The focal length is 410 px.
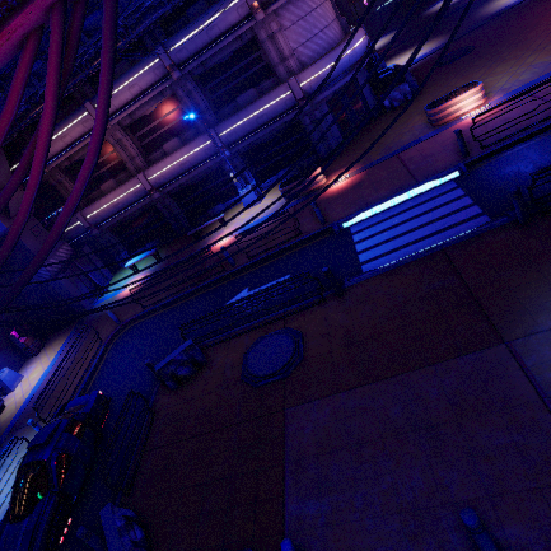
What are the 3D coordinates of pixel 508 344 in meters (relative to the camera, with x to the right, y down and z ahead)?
(4.58, 1.34, 8.84)

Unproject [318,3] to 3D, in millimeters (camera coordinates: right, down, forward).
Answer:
(2034, -13411, 19825)

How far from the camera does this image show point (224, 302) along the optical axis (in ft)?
53.7

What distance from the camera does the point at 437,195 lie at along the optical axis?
14.7m

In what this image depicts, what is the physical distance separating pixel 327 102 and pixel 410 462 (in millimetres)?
18821

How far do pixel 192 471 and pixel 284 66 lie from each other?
18.5 meters

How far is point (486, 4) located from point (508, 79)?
17.2 metres

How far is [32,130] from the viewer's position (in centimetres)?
2218

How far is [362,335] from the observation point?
36.0 feet

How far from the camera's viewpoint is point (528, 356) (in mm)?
8435

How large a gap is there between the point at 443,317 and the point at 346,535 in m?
5.19

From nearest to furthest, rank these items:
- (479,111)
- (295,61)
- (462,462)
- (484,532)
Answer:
1. (484,532)
2. (462,462)
3. (479,111)
4. (295,61)

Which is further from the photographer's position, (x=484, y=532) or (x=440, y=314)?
(x=440, y=314)

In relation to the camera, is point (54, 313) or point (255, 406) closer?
point (255, 406)

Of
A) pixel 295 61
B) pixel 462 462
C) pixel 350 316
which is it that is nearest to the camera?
pixel 462 462

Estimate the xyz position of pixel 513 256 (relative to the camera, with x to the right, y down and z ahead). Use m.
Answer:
(5.65, -0.50, 10.59)

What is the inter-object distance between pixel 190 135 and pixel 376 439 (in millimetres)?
18985

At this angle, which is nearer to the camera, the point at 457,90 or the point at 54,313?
the point at 457,90

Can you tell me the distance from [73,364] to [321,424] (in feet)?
46.4

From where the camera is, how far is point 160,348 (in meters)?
16.1

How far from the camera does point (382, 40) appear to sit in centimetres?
4139

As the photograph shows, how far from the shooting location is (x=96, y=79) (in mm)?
20800

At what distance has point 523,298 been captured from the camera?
951 centimetres
